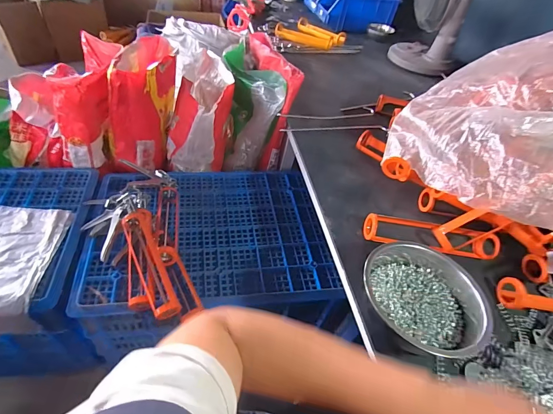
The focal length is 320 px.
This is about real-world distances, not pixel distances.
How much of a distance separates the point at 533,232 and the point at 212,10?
261.6 cm

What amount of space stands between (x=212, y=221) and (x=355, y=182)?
1.286ft

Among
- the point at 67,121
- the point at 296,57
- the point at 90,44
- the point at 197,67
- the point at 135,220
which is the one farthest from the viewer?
the point at 296,57

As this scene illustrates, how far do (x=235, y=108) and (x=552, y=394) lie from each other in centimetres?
98.4

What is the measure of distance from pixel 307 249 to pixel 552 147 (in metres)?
0.516

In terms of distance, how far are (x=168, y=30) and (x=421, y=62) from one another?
3.302 ft

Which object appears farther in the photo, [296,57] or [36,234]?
[296,57]

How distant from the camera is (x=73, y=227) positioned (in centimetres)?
76.6

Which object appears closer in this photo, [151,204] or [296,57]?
[151,204]

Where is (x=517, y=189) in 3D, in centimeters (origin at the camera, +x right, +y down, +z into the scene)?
(38.9, -2.8, 55.1)

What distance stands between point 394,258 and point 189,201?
0.570 m

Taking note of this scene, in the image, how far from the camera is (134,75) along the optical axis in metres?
0.817

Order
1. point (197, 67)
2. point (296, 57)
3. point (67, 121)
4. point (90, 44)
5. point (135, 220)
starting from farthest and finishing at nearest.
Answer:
point (296, 57), point (197, 67), point (90, 44), point (67, 121), point (135, 220)

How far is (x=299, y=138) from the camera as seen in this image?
0.878m

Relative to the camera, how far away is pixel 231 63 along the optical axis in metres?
1.022

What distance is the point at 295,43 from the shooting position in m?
1.296

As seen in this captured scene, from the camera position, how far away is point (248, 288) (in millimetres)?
742

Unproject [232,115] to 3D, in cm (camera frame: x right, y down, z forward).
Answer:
(-15.6, -31.5, 107.7)

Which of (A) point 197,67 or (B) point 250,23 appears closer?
(A) point 197,67

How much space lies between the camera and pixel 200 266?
76.6cm

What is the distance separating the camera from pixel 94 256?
728mm

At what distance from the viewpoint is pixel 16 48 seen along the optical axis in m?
1.981

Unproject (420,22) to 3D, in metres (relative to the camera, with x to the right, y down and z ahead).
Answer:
(0.535, -0.696, 1.244)
